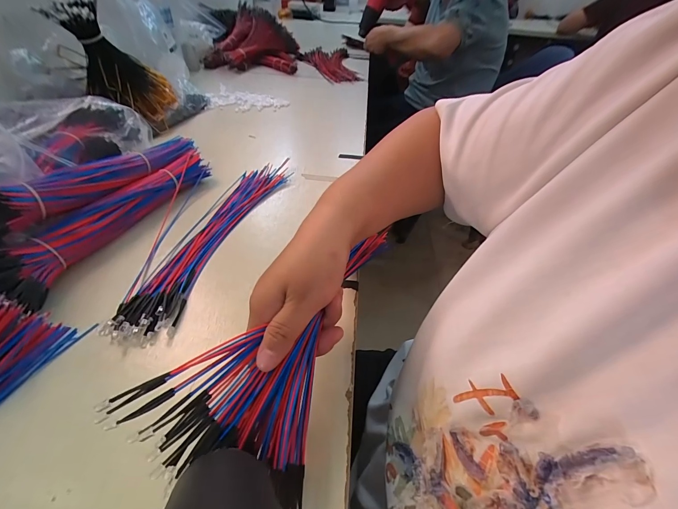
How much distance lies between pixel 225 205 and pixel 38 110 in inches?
9.57

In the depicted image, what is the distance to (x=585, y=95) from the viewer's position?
0.583ft

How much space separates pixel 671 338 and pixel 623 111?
115 millimetres

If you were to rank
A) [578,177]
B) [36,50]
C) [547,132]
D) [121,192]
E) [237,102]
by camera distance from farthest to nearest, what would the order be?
[237,102] > [36,50] > [121,192] > [547,132] > [578,177]

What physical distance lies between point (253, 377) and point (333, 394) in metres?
0.087

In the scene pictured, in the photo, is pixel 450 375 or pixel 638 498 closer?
pixel 638 498

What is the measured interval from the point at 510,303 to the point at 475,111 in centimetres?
18.5

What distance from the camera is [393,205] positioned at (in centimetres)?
28.9

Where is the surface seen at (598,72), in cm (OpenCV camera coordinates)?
(14.9, -10.4, 17.3)

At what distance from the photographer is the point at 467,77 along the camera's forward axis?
3.305ft

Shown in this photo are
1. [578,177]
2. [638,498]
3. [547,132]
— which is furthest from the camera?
[547,132]

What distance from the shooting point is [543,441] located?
5.97 inches

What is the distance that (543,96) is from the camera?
20.6 cm

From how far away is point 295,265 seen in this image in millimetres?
215

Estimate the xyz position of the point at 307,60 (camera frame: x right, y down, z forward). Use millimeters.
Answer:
(-100, -619, 960)

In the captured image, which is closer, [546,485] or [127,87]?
[546,485]

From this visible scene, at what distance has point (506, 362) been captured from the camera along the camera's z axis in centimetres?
17.3

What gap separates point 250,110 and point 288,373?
648 mm

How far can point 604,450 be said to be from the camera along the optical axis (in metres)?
0.133

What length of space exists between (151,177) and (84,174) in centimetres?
7.8

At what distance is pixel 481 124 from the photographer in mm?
258

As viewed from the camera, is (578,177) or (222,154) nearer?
(578,177)

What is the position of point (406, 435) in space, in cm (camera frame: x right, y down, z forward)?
(5.9, 15.9, 26.4)
